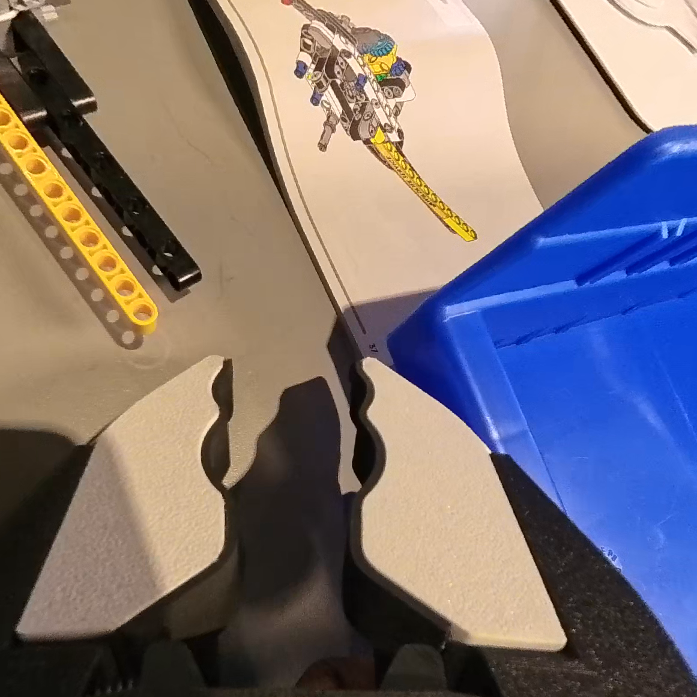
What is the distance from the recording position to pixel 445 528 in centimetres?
7.8

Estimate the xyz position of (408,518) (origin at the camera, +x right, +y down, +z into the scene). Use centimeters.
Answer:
(1.0, 2.9, 7.9)

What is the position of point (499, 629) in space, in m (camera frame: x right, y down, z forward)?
(0.020, 0.038, 0.063)

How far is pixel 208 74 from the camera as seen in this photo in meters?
0.19

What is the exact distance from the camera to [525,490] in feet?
0.29

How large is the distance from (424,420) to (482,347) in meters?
0.04

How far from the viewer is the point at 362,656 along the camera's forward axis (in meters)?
0.14

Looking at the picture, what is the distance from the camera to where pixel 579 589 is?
7.0 centimetres

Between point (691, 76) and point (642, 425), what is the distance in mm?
260

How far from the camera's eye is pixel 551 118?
0.28 m

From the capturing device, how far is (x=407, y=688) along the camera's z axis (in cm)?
5.4

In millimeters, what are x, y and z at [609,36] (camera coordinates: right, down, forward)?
(151, -180, 329)

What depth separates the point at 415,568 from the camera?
0.229 ft

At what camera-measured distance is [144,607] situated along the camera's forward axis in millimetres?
59

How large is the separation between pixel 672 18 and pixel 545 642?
42.9 cm
